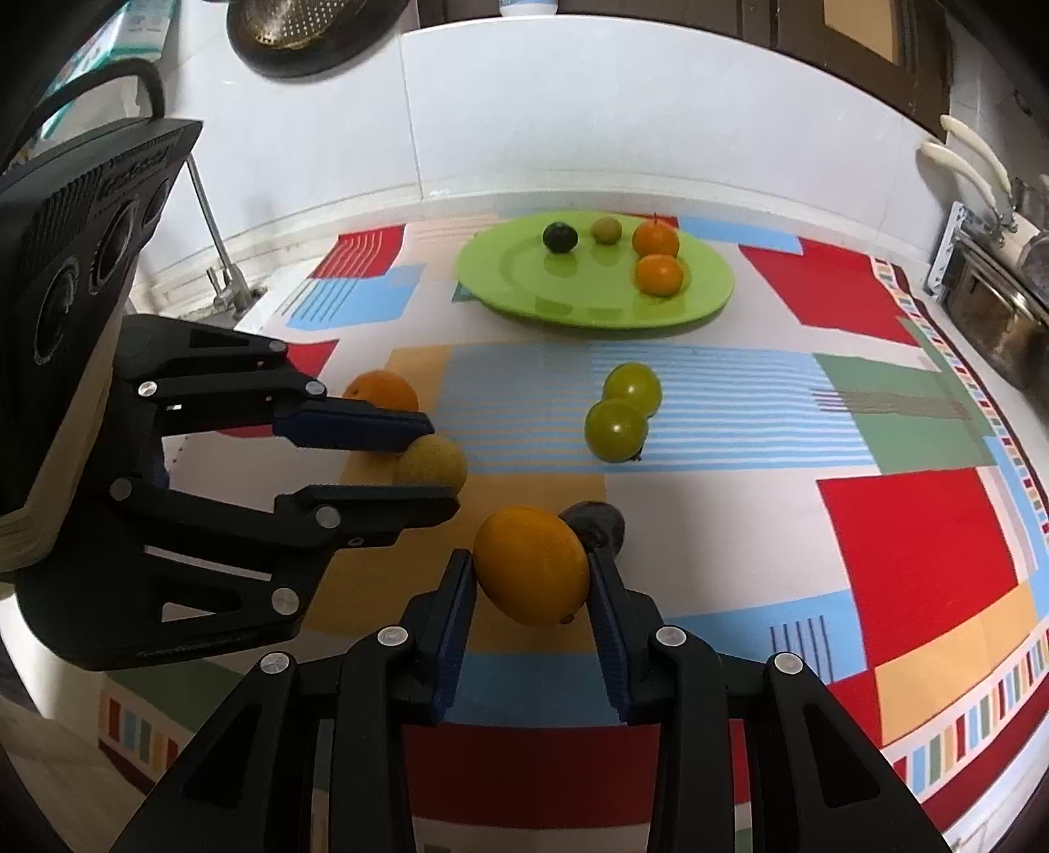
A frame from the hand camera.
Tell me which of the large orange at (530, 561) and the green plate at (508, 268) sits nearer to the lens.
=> The large orange, by the look of it.
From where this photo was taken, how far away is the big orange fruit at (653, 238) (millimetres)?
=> 287 mm from the camera.
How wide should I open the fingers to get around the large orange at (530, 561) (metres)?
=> Looks like 0.031 m.
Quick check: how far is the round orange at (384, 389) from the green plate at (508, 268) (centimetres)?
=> Somewhere around 18.0 cm.
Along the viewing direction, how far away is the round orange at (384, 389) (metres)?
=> I'd estimate 0.176 m.
